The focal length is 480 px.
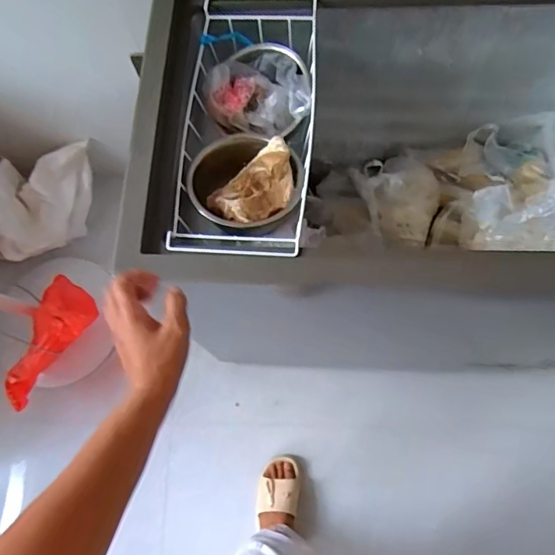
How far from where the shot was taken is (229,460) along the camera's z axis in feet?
4.378

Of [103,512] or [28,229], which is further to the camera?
[28,229]

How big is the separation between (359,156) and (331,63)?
0.978ft

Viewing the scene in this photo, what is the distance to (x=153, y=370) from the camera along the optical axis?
17.72 inches

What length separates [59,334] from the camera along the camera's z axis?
3.836 ft

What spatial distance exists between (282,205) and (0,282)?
1122 mm

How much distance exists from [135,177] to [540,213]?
2.137 feet

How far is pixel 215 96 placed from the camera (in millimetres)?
779

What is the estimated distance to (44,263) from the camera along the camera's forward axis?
1502 mm

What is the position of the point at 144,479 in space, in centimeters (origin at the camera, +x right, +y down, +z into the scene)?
(-35.3, 53.4, 128.7)

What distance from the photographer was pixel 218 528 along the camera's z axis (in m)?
1.296

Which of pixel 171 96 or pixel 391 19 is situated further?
pixel 391 19

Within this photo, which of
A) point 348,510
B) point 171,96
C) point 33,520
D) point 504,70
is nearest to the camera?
point 33,520

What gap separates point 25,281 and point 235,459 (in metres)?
0.842

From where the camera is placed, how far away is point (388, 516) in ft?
4.137

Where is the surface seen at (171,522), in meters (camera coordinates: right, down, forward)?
(-0.280, 0.648, 1.284)

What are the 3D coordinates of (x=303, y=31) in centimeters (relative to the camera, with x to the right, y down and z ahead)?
(4.3, -39.7, 78.0)

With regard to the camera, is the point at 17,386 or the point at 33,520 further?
the point at 17,386

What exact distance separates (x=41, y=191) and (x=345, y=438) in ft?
3.614

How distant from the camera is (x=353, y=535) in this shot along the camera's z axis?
4.149 feet

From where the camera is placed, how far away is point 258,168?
2.404 ft

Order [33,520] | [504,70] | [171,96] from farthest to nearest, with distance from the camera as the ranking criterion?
1. [504,70]
2. [171,96]
3. [33,520]

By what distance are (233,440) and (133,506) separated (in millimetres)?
303
